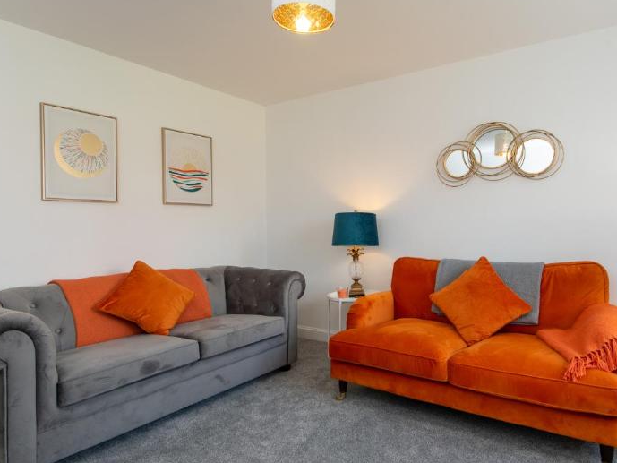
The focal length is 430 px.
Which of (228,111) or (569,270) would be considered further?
(228,111)

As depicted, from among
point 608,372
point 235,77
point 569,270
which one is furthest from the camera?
point 235,77

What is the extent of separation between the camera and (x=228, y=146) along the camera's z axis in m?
4.40

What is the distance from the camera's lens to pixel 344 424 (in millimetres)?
2517

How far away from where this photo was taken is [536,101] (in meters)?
2.96

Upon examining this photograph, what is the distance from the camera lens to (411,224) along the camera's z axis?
12.1ft

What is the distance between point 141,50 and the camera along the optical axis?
11.1 ft

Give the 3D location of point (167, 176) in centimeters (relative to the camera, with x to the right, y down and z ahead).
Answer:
(-119, -47, 387)

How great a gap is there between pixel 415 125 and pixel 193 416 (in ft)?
9.09

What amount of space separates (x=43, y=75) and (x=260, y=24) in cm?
152

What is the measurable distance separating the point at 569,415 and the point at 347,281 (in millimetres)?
2411

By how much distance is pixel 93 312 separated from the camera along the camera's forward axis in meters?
2.96

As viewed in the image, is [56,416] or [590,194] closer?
[56,416]

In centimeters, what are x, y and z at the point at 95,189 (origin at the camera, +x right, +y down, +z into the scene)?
(-155, -31, 339)

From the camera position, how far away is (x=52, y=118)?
10.3 ft

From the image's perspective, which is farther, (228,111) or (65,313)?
(228,111)

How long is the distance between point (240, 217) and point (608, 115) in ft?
11.0

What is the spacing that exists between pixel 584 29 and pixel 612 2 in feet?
1.15

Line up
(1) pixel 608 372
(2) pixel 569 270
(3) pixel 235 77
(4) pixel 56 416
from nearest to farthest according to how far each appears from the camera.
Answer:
(1) pixel 608 372 < (4) pixel 56 416 < (2) pixel 569 270 < (3) pixel 235 77

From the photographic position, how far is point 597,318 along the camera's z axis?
6.94 ft

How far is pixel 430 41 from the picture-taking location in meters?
3.00

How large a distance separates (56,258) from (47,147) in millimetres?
760

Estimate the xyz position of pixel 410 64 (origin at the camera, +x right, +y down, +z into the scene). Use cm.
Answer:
(86, -139, 344)
